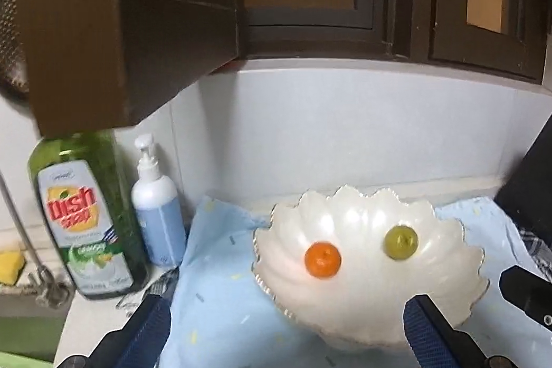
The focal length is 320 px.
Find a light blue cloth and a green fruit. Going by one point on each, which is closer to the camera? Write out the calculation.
Light blue cloth: pixel (217, 356), depth ≈ 31.0 cm
Green fruit: pixel (400, 243), depth ≈ 41.2 cm
Depths: 31.0 < 41.2
Answer: light blue cloth
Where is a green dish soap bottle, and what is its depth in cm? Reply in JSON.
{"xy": [88, 214], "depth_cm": 30.8}
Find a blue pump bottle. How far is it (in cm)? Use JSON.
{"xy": [158, 210], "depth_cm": 36.9}
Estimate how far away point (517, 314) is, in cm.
33.4
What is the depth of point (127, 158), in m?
0.39
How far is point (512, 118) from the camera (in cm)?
49.9
